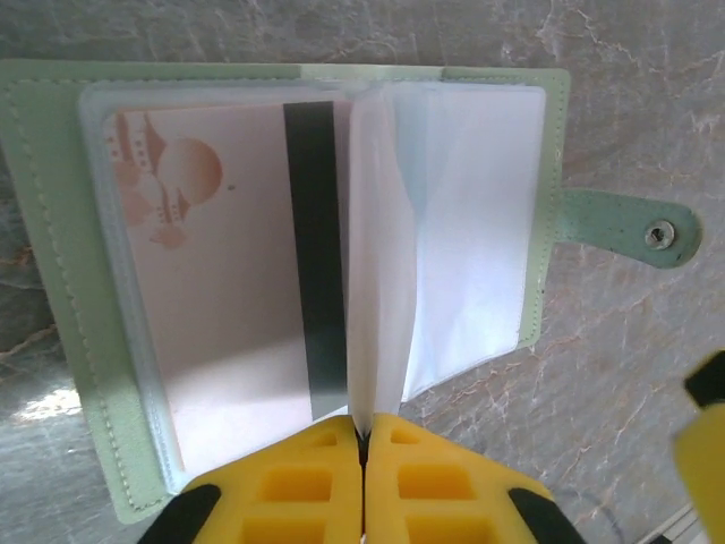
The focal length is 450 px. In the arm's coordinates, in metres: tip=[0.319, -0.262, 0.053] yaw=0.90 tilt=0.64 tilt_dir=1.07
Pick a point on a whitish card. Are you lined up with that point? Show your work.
Whitish card: pixel (215, 282)
Going straight down, the gripper lands at: (292, 371)
Gap right in the picture ≈ -0.017 m
Gap up in the picture ≈ 0.029 m
Picture right, in the arm's axes = (cos(yaw), sin(yaw)) = (cos(0.90), sin(0.90)) = (0.622, 0.783)
Picture up, in the arm's axes = (-sin(yaw), cos(yaw)) = (-0.783, 0.622)
Move = gap right * picture right + gap up * picture up = -0.017 * (0.622, 0.783) + 0.029 * (-0.783, 0.622) = (-0.033, 0.005) m
Goal = tip + move = (0.319, -0.262) + (-0.033, 0.005) = (0.286, -0.257) m
Length of the move = sqrt((-0.033)^2 + 0.005^2) = 0.033 m
Lined up (within 0.02 m)? 0.033 >= 0.02, so no
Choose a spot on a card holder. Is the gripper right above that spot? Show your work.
Card holder: pixel (45, 282)
Going straight down, the gripper lands at: (292, 371)
Gap right in the picture ≈ -0.048 m
Gap up in the picture ≈ 0.033 m
Picture right, in the arm's axes = (cos(yaw), sin(yaw)) = (cos(0.90), sin(0.90)) = (0.622, 0.783)
Picture up, in the arm's axes = (-sin(yaw), cos(yaw)) = (-0.783, 0.622)
Move = gap right * picture right + gap up * picture up = -0.048 * (0.622, 0.783) + 0.033 * (-0.783, 0.622) = (-0.056, -0.017) m
Goal = tip + move = (0.319, -0.262) + (-0.056, -0.017) = (0.263, -0.279) m
Length of the move = sqrt((-0.056)^2 + (-0.017)^2) = 0.059 m
Lined up (within 0.02 m)? 0.059 >= 0.02, so no
